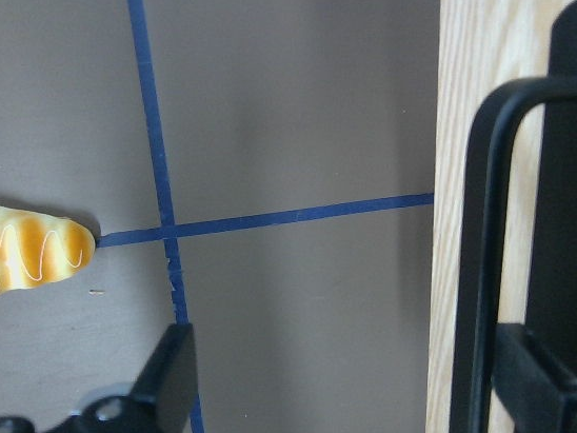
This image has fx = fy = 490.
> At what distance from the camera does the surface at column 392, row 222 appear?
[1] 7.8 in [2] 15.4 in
2
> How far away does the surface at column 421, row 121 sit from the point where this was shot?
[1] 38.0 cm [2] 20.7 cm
1
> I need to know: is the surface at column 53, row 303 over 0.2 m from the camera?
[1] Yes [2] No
1
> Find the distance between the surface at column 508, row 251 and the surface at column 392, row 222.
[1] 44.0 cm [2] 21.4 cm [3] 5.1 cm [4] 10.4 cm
2
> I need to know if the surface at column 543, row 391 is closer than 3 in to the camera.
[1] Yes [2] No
2
